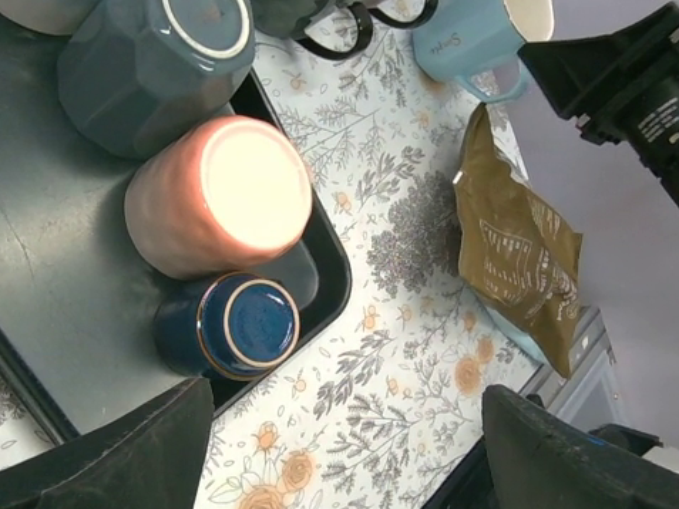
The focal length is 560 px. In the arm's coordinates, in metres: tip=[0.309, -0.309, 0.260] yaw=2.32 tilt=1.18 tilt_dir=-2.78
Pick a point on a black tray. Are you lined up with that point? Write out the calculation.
Black tray: at (17, 239)
Going straight down, the gripper lands at: (73, 402)
Error right in the picture ≈ -0.037 m
Error up in the picture ≈ 0.089 m
Picture right, in the arm's axes = (cos(yaw), sin(yaw)) = (cos(2.32), sin(2.32)) = (-0.681, 0.732)
Picture up, in the arm's axes = (-sin(yaw), cos(yaw)) = (-0.732, -0.681)
Move = error right × picture right + error up × picture up = -0.037 × (-0.681, 0.732) + 0.089 × (-0.732, -0.681) = (-0.040, -0.088) m
Target = tip + move = (0.309, -0.309) + (-0.040, -0.088) = (0.269, -0.397) m
Length of the move = √((-0.040)² + (-0.088)²) = 0.097 m
Lined up (within 0.02 m)? 0.097 ≥ 0.02, so no
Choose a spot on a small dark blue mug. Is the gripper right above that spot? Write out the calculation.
Small dark blue mug: at (229, 327)
Going straight down, the gripper lands at: (73, 402)
Error right in the picture ≈ 0.053 m
Error up in the picture ≈ 0.041 m
Picture right, in the arm's axes = (cos(yaw), sin(yaw)) = (cos(2.32), sin(2.32)) = (-0.681, 0.732)
Picture up, in the arm's axes = (-sin(yaw), cos(yaw)) = (-0.732, -0.681)
Move = error right × picture right + error up × picture up = 0.053 × (-0.681, 0.732) + 0.041 × (-0.732, -0.681) = (-0.066, 0.011) m
Target = tip + move = (0.309, -0.309) + (-0.066, 0.011) = (0.243, -0.298) m
Length of the move = √((-0.066)² + 0.011²) = 0.067 m
Lined up (within 0.02 m)? 0.067 ≥ 0.02, so no
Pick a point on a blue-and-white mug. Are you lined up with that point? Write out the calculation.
Blue-and-white mug: at (486, 19)
Going straight down, the gripper lands at: (73, 402)
Error right in the picture ≈ 0.264 m
Error up in the picture ≈ 0.321 m
Picture right, in the arm's axes = (cos(yaw), sin(yaw)) = (cos(2.32), sin(2.32)) = (-0.681, 0.732)
Picture up, in the arm's axes = (-sin(yaw), cos(yaw)) = (-0.732, -0.681)
Move = error right × picture right + error up × picture up = 0.264 × (-0.681, 0.732) + 0.321 × (-0.732, -0.681) = (-0.415, -0.025) m
Target = tip + move = (0.309, -0.309) + (-0.415, -0.025) = (-0.106, -0.334) m
Length of the move = √((-0.415)² + (-0.025)²) = 0.416 m
Lined up (within 0.02 m)? 0.416 ≥ 0.02, so no
